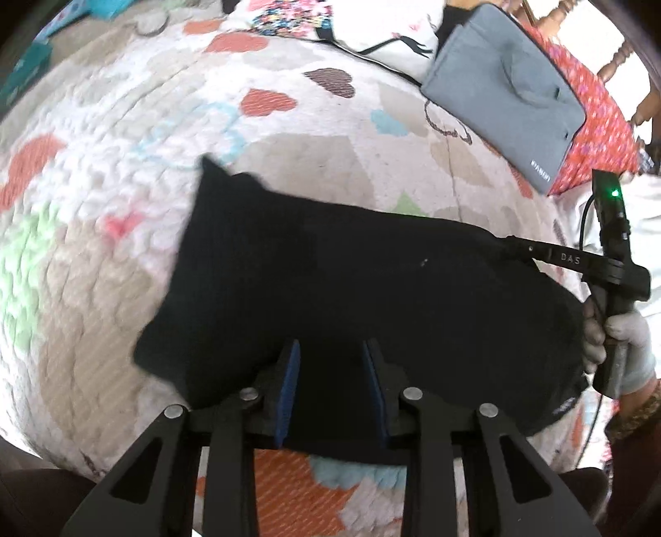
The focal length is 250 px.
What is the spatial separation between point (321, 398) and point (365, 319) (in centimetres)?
5.4

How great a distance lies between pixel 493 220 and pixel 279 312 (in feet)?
0.900

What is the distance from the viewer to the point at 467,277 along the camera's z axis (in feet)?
0.623

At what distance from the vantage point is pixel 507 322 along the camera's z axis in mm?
189

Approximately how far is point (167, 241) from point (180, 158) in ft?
0.245

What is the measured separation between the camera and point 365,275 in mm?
162

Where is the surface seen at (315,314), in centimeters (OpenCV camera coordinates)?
(-0.8, 2.0, 14.4)

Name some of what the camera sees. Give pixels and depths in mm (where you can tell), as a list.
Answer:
- grey laptop sleeve [512, 86]
- red floral cloth [595, 123]
- heart-patterned quilt [123, 174]: 126 mm
- black pants [351, 298]: 154 mm

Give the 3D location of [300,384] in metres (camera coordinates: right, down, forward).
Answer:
(-0.015, 0.057, 0.128)

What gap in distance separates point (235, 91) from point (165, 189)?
150 millimetres

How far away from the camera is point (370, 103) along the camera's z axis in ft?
0.888

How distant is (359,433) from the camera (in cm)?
12.6

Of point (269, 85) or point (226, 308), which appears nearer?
point (226, 308)

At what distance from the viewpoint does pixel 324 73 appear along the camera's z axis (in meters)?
0.264

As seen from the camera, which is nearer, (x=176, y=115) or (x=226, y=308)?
(x=226, y=308)

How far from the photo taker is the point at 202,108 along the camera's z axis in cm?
17.6

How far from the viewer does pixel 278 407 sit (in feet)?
0.240

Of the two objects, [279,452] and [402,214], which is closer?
[279,452]
